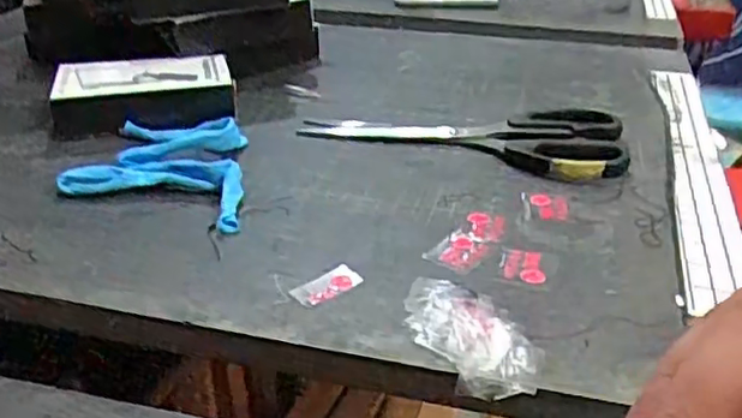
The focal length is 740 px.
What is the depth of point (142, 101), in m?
0.485
